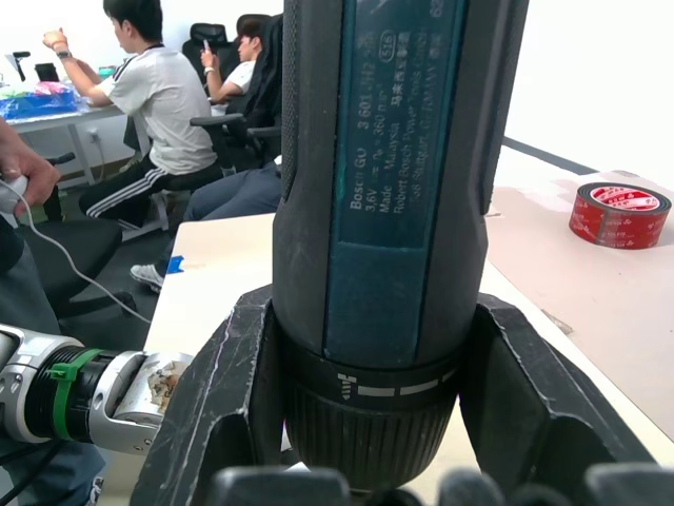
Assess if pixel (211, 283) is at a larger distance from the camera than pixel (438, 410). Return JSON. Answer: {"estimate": true}
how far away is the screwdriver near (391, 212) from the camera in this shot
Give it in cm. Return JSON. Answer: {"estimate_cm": 5.9}
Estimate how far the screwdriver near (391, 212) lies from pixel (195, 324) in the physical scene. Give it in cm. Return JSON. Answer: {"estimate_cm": 39.3}
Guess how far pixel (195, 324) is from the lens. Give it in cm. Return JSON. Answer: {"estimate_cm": 41.3}
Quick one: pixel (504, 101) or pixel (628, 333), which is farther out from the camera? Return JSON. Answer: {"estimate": "pixel (628, 333)"}
